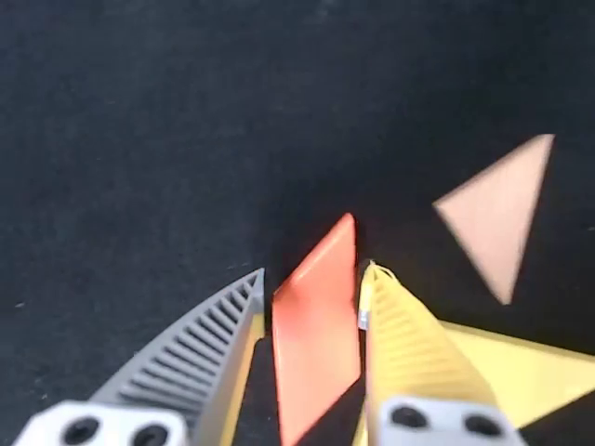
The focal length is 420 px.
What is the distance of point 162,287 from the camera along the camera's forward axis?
5.05 inches

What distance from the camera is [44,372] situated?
13.5 centimetres

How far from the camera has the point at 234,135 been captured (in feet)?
0.391

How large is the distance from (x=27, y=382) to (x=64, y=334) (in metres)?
0.022

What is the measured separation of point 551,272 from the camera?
12.2 cm

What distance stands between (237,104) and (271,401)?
0.091 m

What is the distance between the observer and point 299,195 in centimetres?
12.2

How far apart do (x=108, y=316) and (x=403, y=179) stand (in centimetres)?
9.7

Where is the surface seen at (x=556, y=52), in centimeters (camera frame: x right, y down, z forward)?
(7.1, -4.3, 11.1)

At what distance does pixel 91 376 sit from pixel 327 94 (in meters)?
0.113

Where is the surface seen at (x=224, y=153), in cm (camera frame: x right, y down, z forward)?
(-1.8, -1.8, 12.0)

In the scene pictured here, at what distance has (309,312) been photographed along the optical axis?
0.119 m

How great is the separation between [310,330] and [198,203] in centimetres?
4.9

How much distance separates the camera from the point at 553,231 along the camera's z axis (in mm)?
120

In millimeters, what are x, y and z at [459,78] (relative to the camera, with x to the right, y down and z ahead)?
(46, -37, 114)

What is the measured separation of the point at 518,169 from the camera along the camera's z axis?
11.6 centimetres

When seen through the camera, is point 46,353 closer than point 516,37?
No

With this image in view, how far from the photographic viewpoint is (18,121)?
0.399 feet

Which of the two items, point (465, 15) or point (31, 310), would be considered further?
point (31, 310)

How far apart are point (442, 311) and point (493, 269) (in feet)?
0.062
